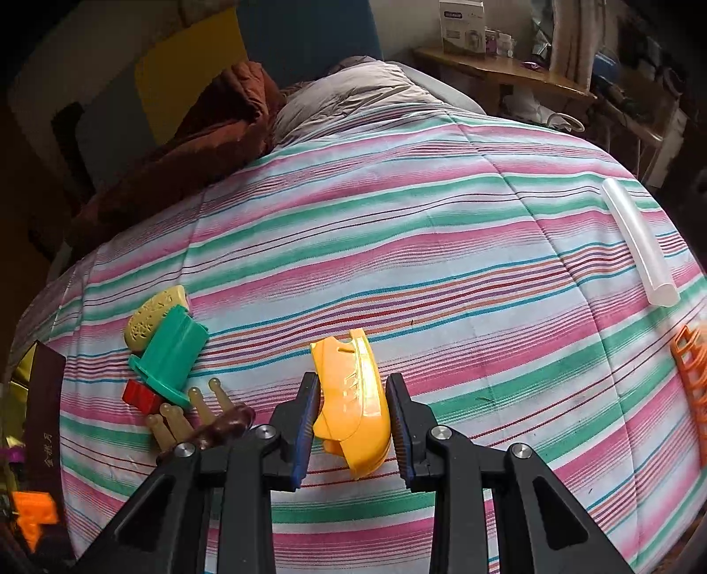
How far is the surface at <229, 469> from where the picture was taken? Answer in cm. 5.9 cm
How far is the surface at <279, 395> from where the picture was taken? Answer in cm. 15.4 cm
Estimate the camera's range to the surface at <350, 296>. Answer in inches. 7.1 in
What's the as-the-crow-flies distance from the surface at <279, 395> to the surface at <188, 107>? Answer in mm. 878 mm
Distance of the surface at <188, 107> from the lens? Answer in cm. 53.2 cm
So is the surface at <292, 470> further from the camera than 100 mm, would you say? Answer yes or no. No
